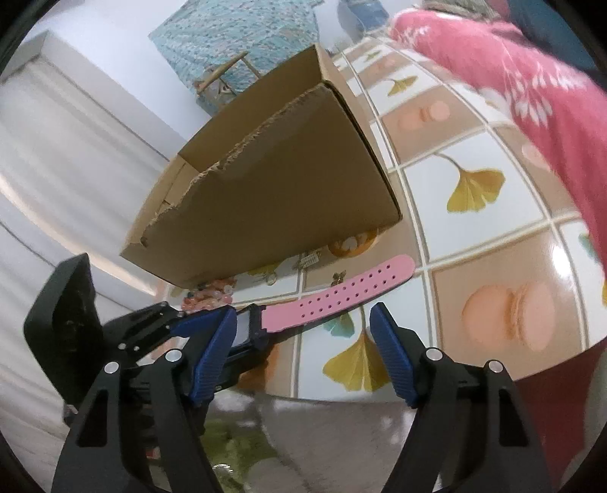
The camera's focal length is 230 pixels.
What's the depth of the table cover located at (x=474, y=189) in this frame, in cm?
12.4 centimeters
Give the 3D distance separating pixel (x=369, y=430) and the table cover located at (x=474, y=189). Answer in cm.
17.5 centimeters
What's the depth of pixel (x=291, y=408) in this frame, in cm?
14.6 centimeters
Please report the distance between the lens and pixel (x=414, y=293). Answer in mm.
129 millimeters
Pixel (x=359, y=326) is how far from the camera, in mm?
140 millimeters
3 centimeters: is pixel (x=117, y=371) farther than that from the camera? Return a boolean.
true
